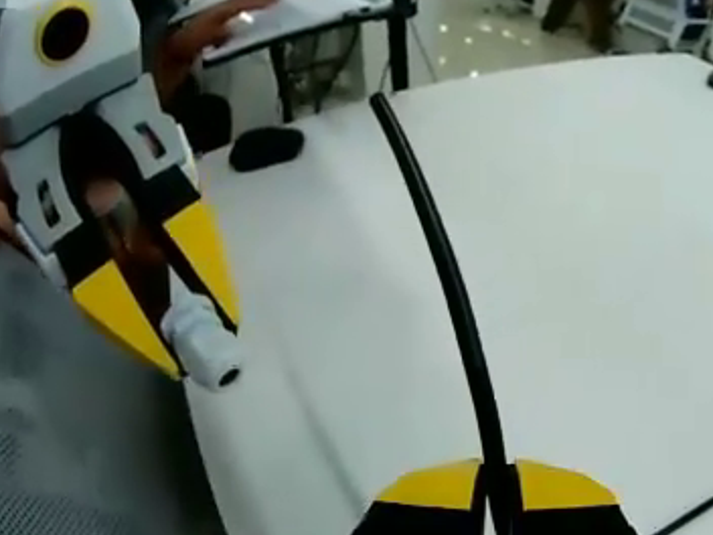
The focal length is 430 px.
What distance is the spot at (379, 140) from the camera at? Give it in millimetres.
521 millimeters.
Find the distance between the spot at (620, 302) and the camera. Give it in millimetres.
296 millimeters.
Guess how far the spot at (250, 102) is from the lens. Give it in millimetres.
1530 millimeters.
